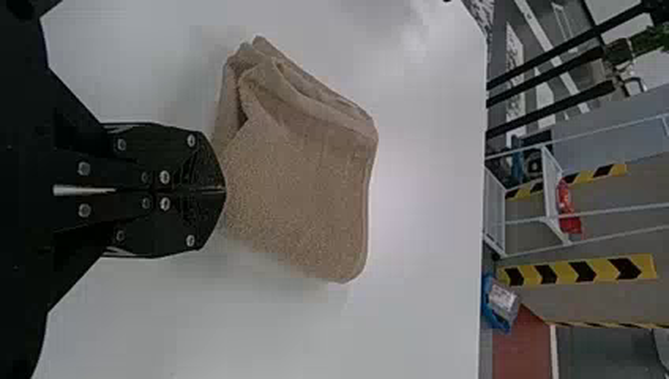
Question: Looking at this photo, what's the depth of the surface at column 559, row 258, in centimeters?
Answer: Approx. 200.8 cm.

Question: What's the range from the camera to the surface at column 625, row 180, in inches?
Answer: Approx. 77.6 in.

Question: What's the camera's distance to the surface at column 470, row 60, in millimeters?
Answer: Approx. 779 mm.

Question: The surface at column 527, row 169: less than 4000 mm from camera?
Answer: Yes.

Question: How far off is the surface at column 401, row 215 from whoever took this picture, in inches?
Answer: Approx. 18.0 in.

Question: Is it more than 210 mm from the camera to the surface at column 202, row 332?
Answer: Yes.

